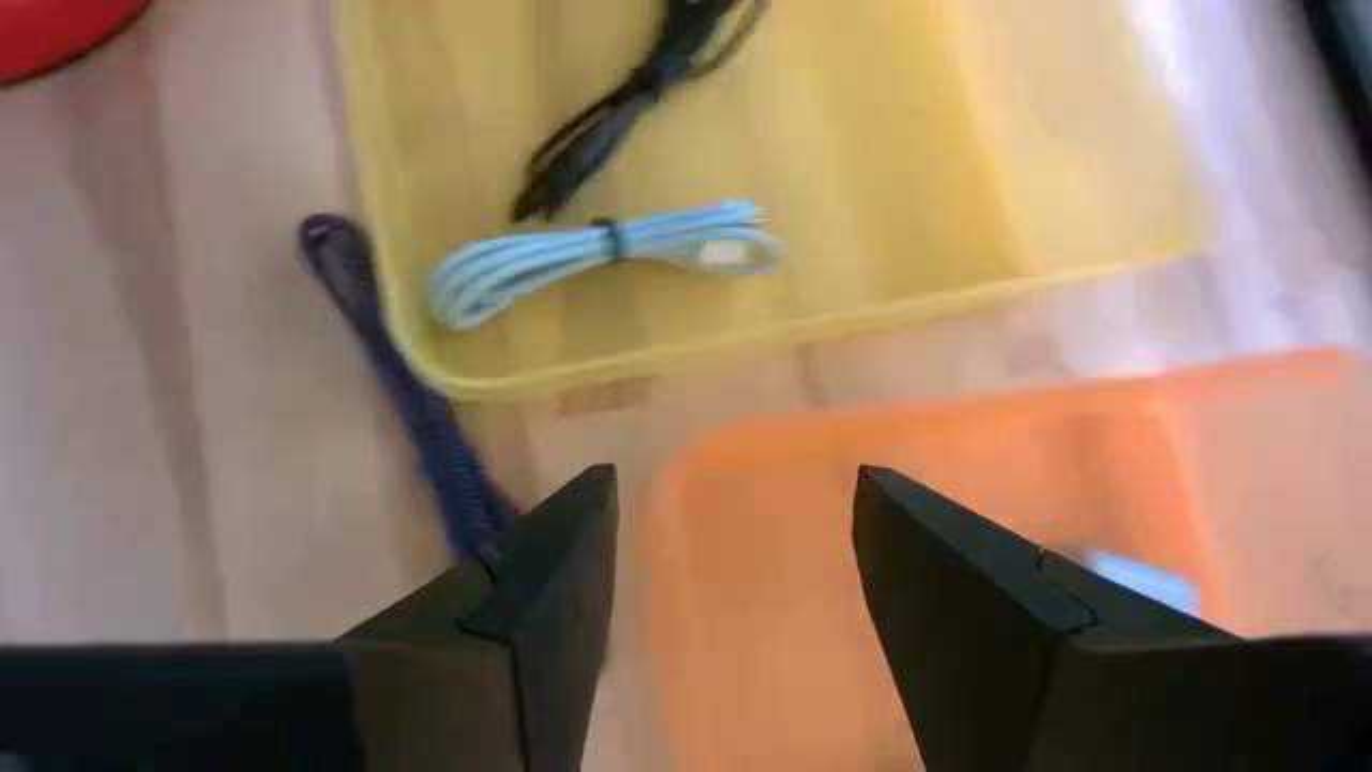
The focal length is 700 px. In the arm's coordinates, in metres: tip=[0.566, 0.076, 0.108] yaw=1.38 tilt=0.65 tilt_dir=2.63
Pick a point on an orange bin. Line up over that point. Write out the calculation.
Orange bin: at (987, 464)
Going straight down, the gripper lands at: (628, 536)
Gap right in the picture: about 0.139 m
Gap up in the picture: about 0.029 m
Picture right, in the arm's axes = (cos(yaw), sin(yaw)) = (cos(1.38), sin(1.38)) = (0.190, 0.982)
Picture up, in the arm's axes = (-sin(yaw), cos(yaw)) = (-0.982, 0.190)
Move = gap right * picture right + gap up * picture up = 0.139 * (0.190, 0.982) + 0.029 * (-0.982, 0.190) = (-0.002, 0.142) m
New position = tip + move = (0.566, 0.076) + (-0.002, 0.142) = (0.564, 0.218) m
Distance to move = sqrt((-0.002)^2 + 0.142^2) = 0.142 m
Lined up to begin with (within 0.02 m)? 0.142 >= 0.02, so no
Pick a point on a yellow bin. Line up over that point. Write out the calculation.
Yellow bin: at (967, 149)
Going straight down, the gripper lands at: (628, 536)
Gap right in the picture: about 0.141 m
Gap up in the picture: about 0.162 m
Picture right, in the arm's axes = (cos(yaw), sin(yaw)) = (cos(1.38), sin(1.38)) = (0.190, 0.982)
Picture up, in the arm's axes = (-sin(yaw), cos(yaw)) = (-0.982, 0.190)
Move = gap right * picture right + gap up * picture up = 0.141 * (0.190, 0.982) + 0.162 * (-0.982, 0.190) = (-0.132, 0.169) m
New position = tip + move = (0.566, 0.076) + (-0.132, 0.169) = (0.434, 0.245) m
Distance to move = sqrt((-0.132)^2 + 0.169^2) = 0.214 m
Lined up to begin with (within 0.02 m)? 0.214 >= 0.02, so no
